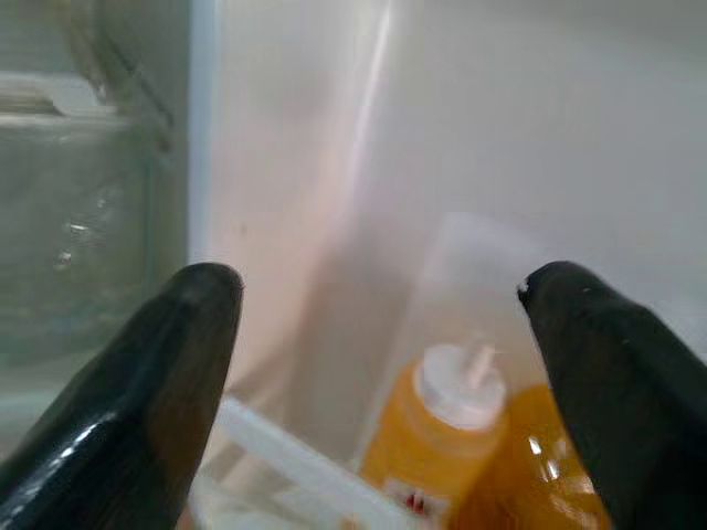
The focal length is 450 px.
The distance between the lens and the point at (206, 324) is 7.5 centimetres.
Looking through the camera, the orange bottle at (436, 465) is about 16.8 centimetres away.
Of the point at (171, 327) and the point at (405, 370), the one sitting further away is the point at (405, 370).
Seen from the camera, of the point at (559, 327) and the point at (389, 483) the further one is the point at (389, 483).
Judging by eye, the point at (193, 322) is 7.2 centimetres from the camera.
Measured in 3D, the distance from the point at (193, 322) to the orange bottle at (436, 465) is 13.1 centimetres.
The distance between the lens and the point at (77, 67) is 27.7 centimetres.
